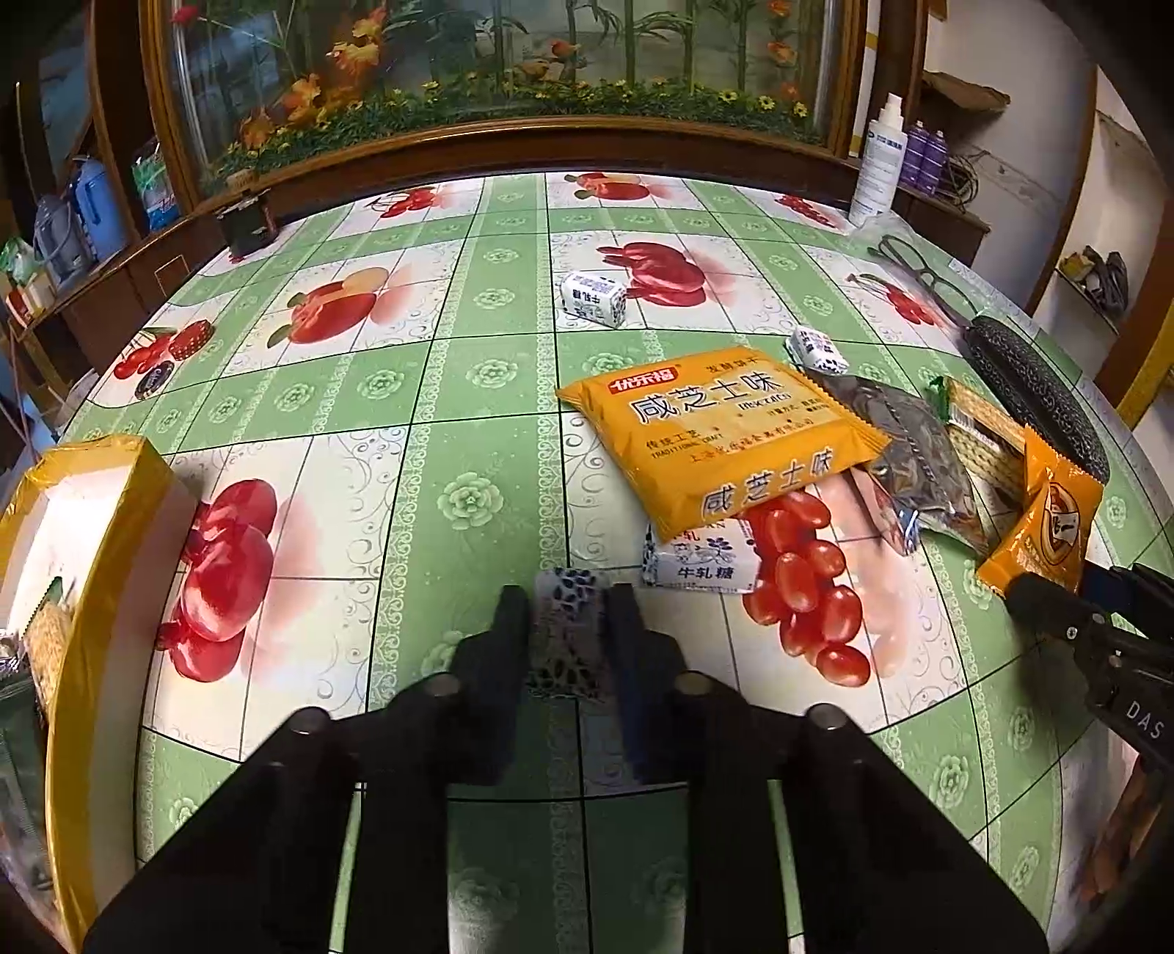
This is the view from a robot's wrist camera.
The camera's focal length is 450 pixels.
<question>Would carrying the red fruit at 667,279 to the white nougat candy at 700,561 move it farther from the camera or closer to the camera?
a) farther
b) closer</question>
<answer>b) closer</answer>
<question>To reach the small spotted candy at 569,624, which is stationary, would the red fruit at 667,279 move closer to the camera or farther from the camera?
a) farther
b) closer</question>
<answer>b) closer</answer>
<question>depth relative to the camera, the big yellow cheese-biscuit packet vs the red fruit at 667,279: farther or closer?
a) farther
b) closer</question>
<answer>b) closer</answer>
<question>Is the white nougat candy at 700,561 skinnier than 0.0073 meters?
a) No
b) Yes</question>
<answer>a) No</answer>
